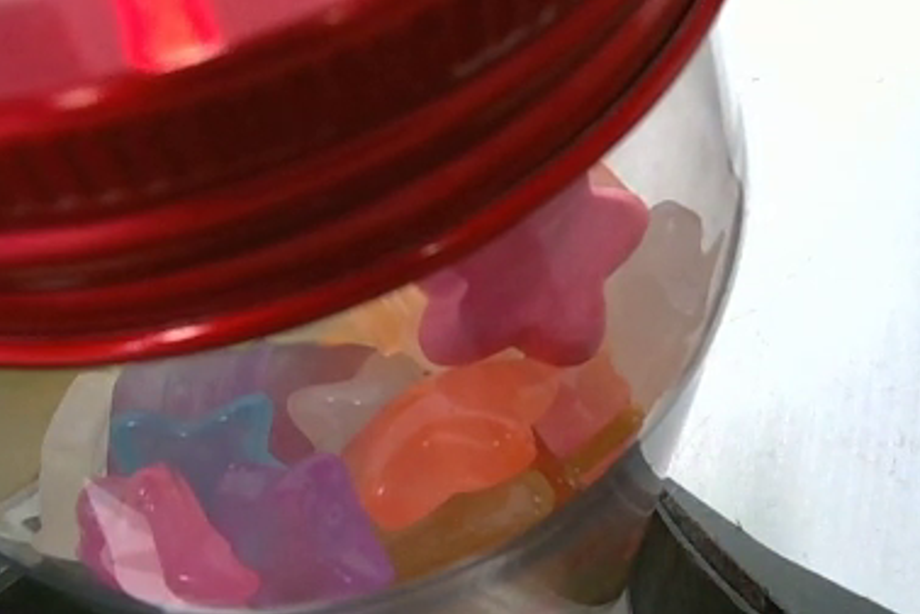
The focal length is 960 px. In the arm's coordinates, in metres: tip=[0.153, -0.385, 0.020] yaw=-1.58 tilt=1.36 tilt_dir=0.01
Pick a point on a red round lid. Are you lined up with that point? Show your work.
Red round lid: pixel (47, 76)
Spot straight below the gripper: (398, 516)
Error right in the picture ≈ -0.001 m
Error up in the picture ≈ -0.022 m (as if seen from straight overhead; perspective puts the point's pixel above the landing spot)
Picture right, in the arm's axes = (cos(yaw), sin(yaw)) = (cos(-1.58), sin(-1.58)) = (-0.009, -1.000)
Picture up, in the arm's axes = (-sin(yaw), cos(yaw)) = (1.000, -0.009)
Move = error right × picture right + error up × picture up = -0.001 × (-0.009, -1.000) + (-0.022) × (1.000, -0.009) = (-0.022, 0.001) m
New position = tip + move = (0.153, -0.385) + (-0.022, 0.001) = (0.131, -0.384) m
Distance to move = √((-0.022)² + 0.001²) = 0.022 m
Lined up (within 0.02 m)? 0.022 ≥ 0.02, so no
